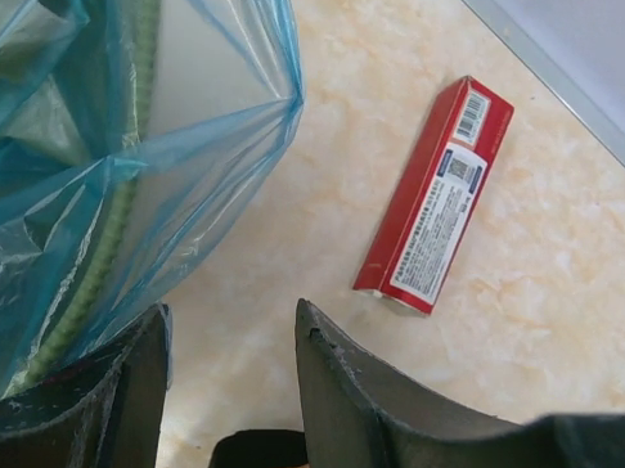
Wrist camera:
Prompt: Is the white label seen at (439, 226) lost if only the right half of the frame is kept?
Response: no

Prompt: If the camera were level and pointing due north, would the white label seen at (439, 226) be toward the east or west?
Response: east

